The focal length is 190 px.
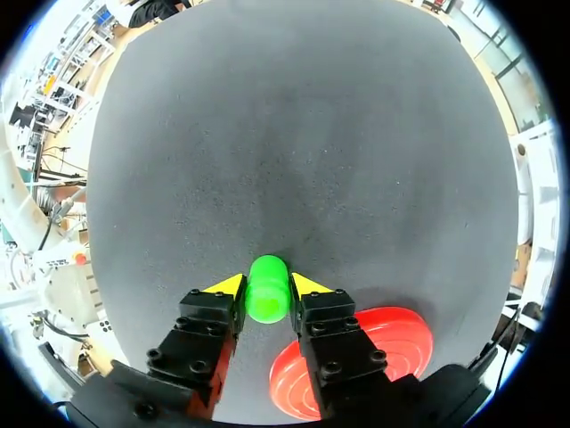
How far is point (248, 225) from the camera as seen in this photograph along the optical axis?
13.4cm

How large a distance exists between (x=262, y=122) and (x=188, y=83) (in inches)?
3.93

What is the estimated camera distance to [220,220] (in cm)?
13.7

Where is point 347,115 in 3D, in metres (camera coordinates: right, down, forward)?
(0.057, -0.072, 0.125)

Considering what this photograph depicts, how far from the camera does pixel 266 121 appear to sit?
0.438 feet

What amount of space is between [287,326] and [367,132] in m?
0.163

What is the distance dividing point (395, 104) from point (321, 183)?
0.101 m

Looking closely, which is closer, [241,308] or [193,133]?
[241,308]

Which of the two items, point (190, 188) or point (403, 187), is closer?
point (403, 187)

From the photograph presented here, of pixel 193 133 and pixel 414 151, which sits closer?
pixel 414 151

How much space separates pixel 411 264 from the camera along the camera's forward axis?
0.115m

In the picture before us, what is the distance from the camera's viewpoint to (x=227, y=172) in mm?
137

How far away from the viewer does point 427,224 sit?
114mm

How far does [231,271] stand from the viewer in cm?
13.5

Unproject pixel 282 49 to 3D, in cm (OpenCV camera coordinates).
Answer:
(0.8, -15.2, 13.3)

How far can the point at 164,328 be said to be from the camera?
0.474 ft

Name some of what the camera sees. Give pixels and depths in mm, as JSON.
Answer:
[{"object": "green cylinder", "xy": [268, 295], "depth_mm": 86}]

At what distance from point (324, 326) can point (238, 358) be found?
12.7cm
